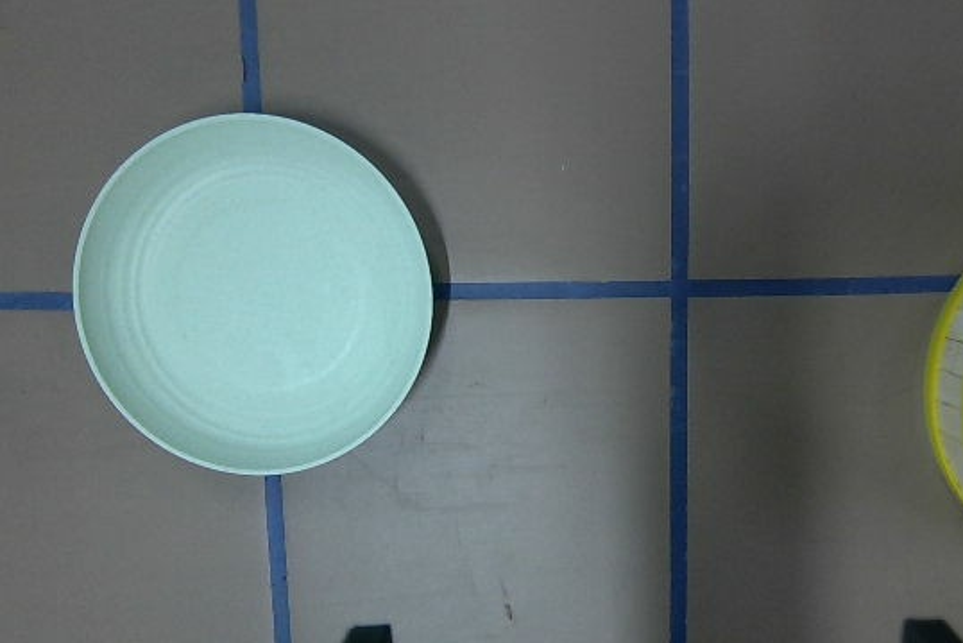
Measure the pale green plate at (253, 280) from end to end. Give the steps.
Physical size: about 20.0 cm
Opposite edges: (253, 115), (253, 473)
Size in the image = 473 - 115 = 358 px
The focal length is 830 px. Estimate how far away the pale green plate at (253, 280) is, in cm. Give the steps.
Distance = focal length * physical size / size in the image = 830 * 20.0 / 358 = 46.4 cm
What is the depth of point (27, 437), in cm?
49.6
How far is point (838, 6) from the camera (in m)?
0.466
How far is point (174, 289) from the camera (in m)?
0.480
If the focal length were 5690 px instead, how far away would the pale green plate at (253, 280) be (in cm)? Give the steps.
Distance = focal length * physical size / size in the image = 5690 * 20.0 / 358 = 317.9 cm
